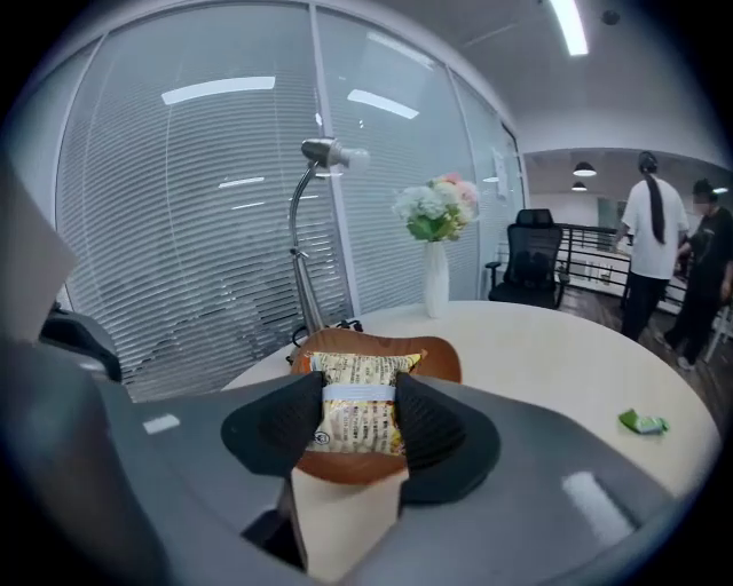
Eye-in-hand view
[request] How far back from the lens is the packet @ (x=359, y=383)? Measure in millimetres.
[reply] 93 mm.
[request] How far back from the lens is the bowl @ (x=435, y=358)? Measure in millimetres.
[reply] 226 mm.
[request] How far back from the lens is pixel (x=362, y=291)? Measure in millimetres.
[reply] 700 mm.
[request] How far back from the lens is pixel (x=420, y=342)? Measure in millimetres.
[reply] 260 mm.
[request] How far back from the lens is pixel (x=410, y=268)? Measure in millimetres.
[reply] 814 mm.
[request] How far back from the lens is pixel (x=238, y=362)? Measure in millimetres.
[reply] 517 mm.
